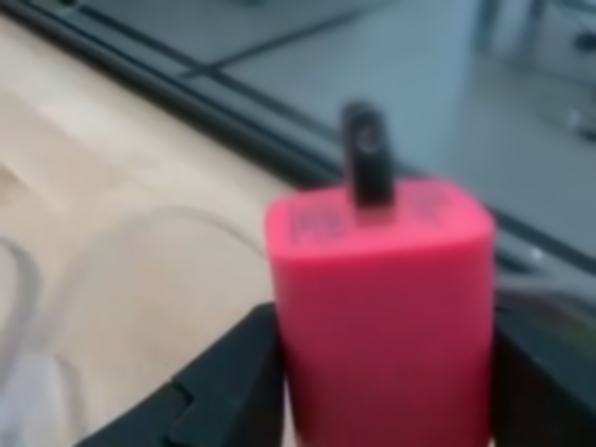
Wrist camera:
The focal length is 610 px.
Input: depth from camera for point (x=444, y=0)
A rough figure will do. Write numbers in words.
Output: three hundred five centimetres
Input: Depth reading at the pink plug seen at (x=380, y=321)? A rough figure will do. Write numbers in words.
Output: nine centimetres
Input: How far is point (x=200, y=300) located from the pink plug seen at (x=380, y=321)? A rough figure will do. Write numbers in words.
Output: twenty-two centimetres
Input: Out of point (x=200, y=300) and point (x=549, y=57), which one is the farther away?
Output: point (x=549, y=57)
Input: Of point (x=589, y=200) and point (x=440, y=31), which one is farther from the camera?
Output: point (x=440, y=31)
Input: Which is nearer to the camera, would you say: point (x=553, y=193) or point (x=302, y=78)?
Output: point (x=553, y=193)
